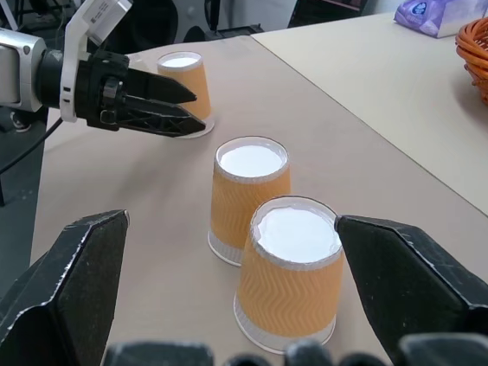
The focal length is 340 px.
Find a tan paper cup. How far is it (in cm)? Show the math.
Location: (286, 296)
Edge pixels: (241, 268), (340, 282)
Apparent size = √((340 − 241)² + (282 − 268)²) = 100 px
Actual size ≈ 5.5 cm
Depth = focal length × actual size / apparent size = 340 × 5.5 / 100 = 18.7 cm
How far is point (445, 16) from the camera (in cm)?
62.0
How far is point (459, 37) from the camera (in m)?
0.432
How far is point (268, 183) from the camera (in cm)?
22.9
